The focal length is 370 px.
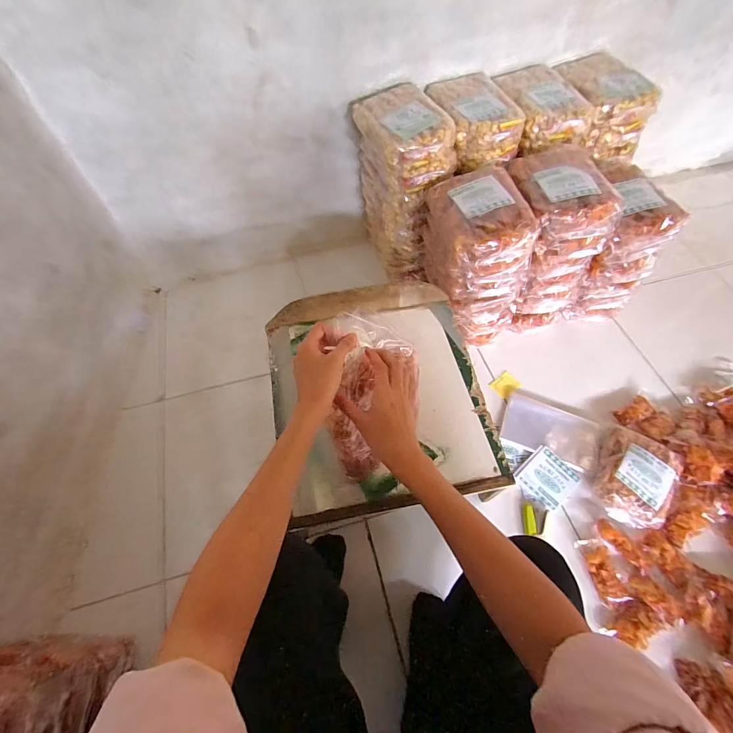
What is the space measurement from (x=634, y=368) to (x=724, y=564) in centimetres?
44.4

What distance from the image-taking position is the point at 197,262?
1.052 metres

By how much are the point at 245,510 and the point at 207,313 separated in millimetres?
823

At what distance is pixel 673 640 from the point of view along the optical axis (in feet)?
2.108

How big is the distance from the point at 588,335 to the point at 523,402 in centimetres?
32.6

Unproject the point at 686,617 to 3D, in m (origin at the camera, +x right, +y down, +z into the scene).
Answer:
(0.561, 0.440, 0.655)

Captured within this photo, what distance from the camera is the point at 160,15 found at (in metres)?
0.693

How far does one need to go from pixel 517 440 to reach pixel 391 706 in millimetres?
545

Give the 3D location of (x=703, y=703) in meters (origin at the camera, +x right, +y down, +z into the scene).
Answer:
(0.534, 0.534, 0.593)

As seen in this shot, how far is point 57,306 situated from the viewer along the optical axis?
0.730 metres

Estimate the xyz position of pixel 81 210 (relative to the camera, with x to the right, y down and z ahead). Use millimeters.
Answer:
(-627, -342, 821)

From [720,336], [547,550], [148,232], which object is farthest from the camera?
[720,336]

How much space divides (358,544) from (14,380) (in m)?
0.669

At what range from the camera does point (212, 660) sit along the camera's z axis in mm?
261

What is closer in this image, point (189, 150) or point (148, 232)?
point (189, 150)

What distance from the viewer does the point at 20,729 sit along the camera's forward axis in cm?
40.4

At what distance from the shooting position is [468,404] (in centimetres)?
70.3

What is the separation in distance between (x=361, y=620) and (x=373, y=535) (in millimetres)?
140

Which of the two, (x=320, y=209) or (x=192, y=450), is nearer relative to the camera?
(x=192, y=450)

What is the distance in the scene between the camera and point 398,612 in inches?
26.49

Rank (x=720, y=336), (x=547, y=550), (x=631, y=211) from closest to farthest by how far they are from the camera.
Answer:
(x=547, y=550)
(x=631, y=211)
(x=720, y=336)

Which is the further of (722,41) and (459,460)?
(722,41)

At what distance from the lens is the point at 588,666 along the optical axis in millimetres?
261
